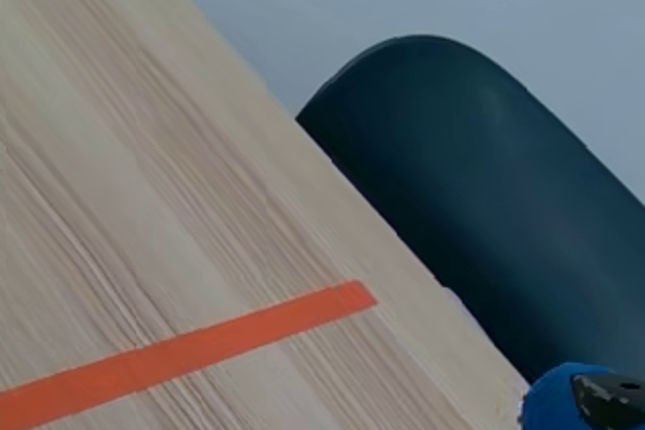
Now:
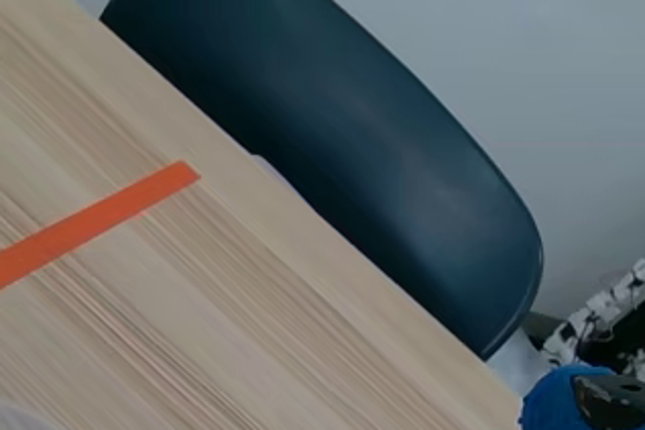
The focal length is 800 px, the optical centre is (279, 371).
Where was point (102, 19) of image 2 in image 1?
[298, 119]
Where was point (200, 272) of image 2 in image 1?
[358, 418]
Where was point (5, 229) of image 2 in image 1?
[129, 330]
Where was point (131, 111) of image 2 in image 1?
[309, 217]
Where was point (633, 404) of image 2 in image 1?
on the gripper
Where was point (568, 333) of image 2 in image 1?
out of view
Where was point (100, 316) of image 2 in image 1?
out of view
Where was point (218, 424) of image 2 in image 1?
out of view
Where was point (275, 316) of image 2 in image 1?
out of view
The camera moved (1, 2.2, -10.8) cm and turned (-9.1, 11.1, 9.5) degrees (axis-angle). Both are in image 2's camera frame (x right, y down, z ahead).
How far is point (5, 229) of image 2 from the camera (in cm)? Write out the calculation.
Match in image 1: (129, 330)
Lens distortion: small
Corrected for the turn = (129, 330) rotated by (9.1, -11.1, -9.5) degrees = (-60, 236)
Parallax in x = -60 - 5 = -65 px
Pixels from centre = -60 - 279 = -339 px
Depth = (focal length × move right - pixels from centre × move ahead) / parallax = (800 × 1 - (-339) × (-10.8)) / (-65) = (800 - 3661.2) / (-65) = -2861.2 / (-65) = 44.0 cm
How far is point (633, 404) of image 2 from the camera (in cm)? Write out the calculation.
Match in image 1: it moves with the camera, so can't triangulate
Depth ≈ 9.4 cm
